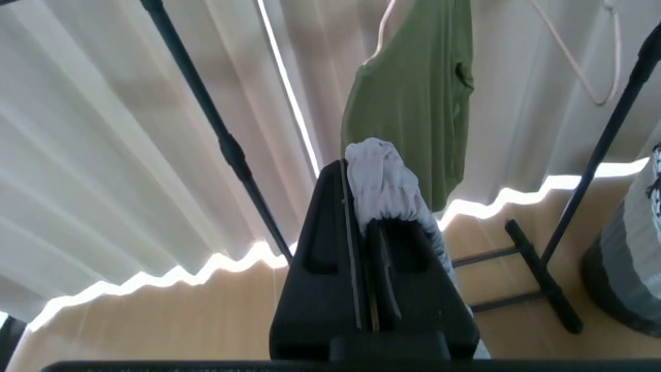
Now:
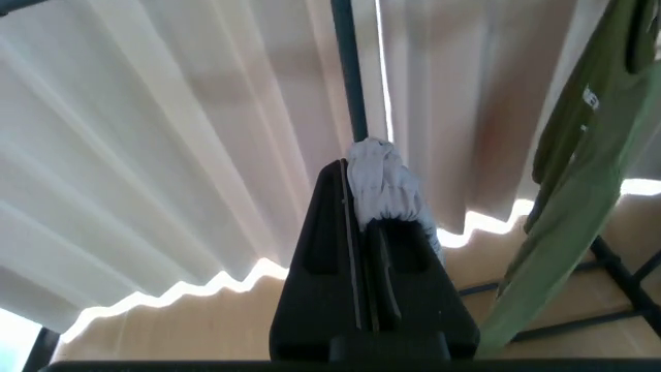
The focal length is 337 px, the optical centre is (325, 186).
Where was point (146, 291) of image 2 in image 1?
[108, 280]
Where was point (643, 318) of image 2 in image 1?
[547, 299]
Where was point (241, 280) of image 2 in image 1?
[194, 274]
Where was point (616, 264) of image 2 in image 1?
[529, 251]
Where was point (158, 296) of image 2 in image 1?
[120, 284]
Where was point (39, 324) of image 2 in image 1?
[5, 313]
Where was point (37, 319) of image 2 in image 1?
[3, 309]
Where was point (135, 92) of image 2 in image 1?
[71, 96]
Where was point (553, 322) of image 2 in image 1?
[470, 305]
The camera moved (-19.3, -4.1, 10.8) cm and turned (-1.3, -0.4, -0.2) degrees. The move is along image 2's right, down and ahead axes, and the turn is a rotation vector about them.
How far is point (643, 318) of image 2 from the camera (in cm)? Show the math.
Same point in image 1: (547, 299)
Lens distortion: small
With the camera's turn undone = (547, 299) rotated by (1.3, 0.4, 0.2) degrees = (548, 292)
Shift in x = 548 - 643 = -95 px
Pixels from centre = 548 - 325 = 223 px
Depth = (focal length × move right - pixels from centre × move ahead) / shift = (337 × (-19.3) - 223 × 10.8) / (-95) = (-6504.1 - 2408.4) / (-95) = -8912.5 / (-95) = 93.8 cm
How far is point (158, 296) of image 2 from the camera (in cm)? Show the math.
Same point in image 1: (120, 284)
Lens distortion: small
With the camera's turn undone = (120, 284) rotated by (1.3, 0.4, 0.2) degrees = (124, 275)
Shift in x = 124 - 158 = -34 px
Pixels from centre = 124 - 325 = -201 px
Depth = (focal length × move right - pixels from centre × move ahead) / shift = (337 × (-19.3) - (-201) × 10.8) / (-34) = (-6504.1 - (-2170.8)) / (-34) = -4333.3 / (-34) = 127.5 cm
